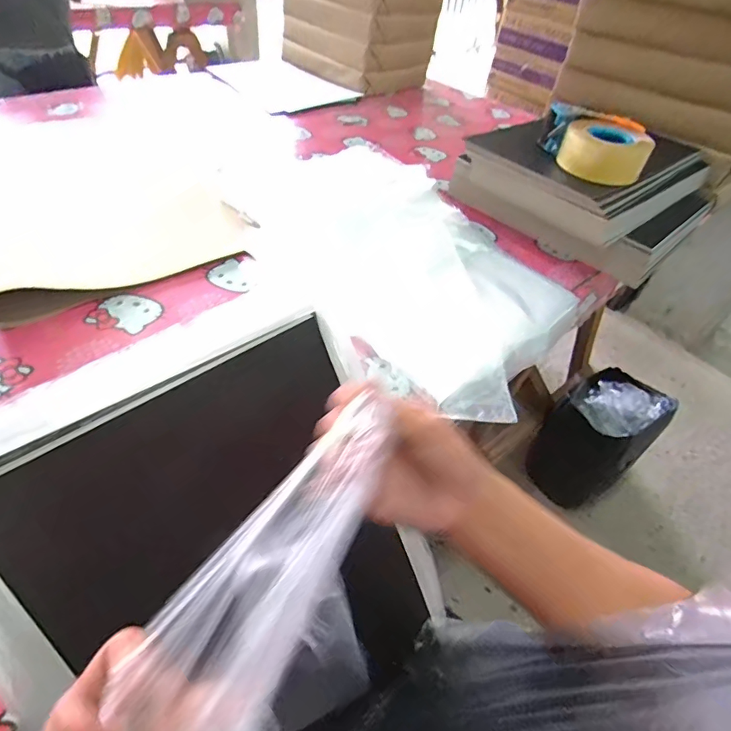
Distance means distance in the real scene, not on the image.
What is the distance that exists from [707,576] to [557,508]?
423 mm

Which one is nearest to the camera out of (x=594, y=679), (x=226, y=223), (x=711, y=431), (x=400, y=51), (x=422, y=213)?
(x=594, y=679)

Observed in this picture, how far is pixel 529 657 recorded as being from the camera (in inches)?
12.71

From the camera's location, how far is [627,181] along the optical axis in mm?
721

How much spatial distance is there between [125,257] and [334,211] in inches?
13.07

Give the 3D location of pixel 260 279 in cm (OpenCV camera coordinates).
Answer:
(-14.9, -12.1, 66.1)

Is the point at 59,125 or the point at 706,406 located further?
the point at 706,406

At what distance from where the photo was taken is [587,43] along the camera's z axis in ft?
2.989

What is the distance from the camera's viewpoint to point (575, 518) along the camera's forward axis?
137.9 cm

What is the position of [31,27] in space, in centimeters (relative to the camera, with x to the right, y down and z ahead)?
(-94.0, -95.1, 131.2)

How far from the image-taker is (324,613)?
9.41 inches

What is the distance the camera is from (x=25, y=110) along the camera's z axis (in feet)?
3.336

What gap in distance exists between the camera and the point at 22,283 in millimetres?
553

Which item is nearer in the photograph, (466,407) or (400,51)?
(466,407)

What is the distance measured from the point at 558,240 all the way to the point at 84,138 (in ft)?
2.914

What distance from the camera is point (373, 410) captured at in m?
0.252

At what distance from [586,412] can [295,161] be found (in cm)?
96.4

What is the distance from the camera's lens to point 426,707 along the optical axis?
0.370 m

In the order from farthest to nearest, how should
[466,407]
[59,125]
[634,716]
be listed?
1. [59,125]
2. [466,407]
3. [634,716]

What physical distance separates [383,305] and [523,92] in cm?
166.1

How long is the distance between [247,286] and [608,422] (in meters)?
1.033

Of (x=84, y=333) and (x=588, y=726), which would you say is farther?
(x=84, y=333)

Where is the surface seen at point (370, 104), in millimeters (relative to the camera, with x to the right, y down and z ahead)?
(13, -674, 1202)
